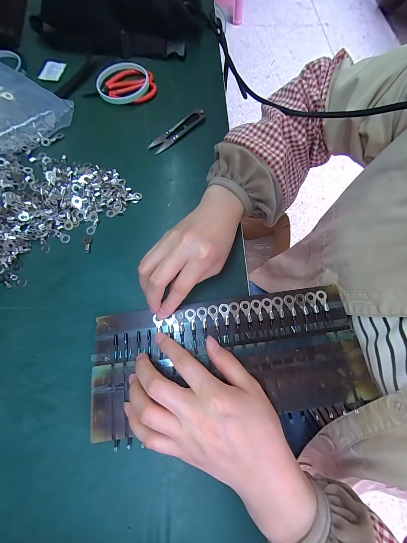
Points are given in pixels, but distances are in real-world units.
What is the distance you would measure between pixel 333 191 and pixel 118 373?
131.2 centimetres

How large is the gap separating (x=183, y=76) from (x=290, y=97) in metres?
0.212

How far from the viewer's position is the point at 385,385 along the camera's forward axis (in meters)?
0.204

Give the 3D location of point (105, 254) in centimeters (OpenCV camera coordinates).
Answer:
(-12.0, -2.0, 27.9)

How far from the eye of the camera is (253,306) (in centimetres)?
25.1

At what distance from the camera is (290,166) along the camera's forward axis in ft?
0.908

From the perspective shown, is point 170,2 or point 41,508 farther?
point 170,2

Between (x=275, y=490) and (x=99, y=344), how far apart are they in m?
0.197

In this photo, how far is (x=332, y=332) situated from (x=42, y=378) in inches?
11.88

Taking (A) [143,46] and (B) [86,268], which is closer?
(B) [86,268]

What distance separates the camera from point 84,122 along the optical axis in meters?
0.350

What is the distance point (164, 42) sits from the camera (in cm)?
38.5

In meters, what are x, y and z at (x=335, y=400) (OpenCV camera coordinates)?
(0.124, 0.121, 0.215)

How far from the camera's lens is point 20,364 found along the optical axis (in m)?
0.237

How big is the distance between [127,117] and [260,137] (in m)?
0.213

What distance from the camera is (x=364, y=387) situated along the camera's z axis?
219mm

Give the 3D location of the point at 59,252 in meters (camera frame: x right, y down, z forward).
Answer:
(-0.177, -0.024, 0.281)

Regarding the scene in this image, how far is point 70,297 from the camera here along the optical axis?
261 millimetres

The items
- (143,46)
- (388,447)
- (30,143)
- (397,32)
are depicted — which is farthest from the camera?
(397,32)

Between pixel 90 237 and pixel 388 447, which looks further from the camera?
pixel 90 237

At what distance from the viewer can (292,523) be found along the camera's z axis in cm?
16.5

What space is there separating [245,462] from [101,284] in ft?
0.718

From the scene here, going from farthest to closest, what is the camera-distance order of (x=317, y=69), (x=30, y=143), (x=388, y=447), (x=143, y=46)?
(x=143, y=46), (x=30, y=143), (x=317, y=69), (x=388, y=447)
